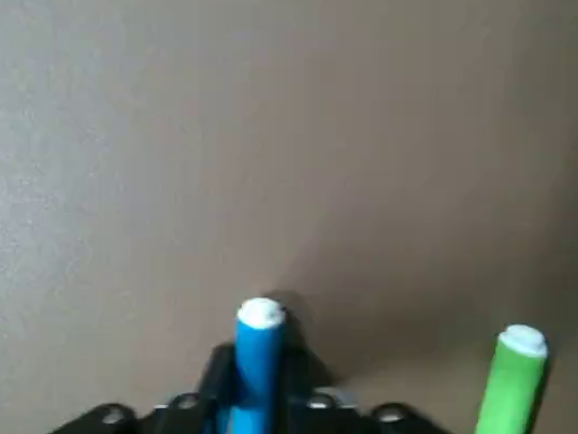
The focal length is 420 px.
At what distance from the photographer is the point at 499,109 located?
132 millimetres

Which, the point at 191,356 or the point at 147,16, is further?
the point at 191,356

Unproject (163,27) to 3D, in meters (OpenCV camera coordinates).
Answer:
(-0.039, -0.059, 0.129)

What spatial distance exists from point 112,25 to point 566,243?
0.543 ft

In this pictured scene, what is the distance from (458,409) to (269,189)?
0.363 feet

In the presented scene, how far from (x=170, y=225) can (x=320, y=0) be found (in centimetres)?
8.7

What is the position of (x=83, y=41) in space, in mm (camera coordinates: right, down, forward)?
(-65, -55, 130)

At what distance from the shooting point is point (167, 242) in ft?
0.47

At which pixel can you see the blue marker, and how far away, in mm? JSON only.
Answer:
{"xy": [256, 375], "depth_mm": 136}

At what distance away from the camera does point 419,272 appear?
14.5cm

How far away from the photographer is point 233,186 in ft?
0.46

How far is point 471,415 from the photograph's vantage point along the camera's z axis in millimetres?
158

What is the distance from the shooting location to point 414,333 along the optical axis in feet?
0.49

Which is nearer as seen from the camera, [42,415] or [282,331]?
[282,331]

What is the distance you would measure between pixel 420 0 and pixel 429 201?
0.204ft

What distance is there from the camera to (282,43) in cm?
12.9

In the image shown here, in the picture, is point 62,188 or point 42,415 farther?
point 42,415

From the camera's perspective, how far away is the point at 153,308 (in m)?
0.15

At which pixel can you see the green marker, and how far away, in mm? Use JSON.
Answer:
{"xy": [510, 396], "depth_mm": 145}
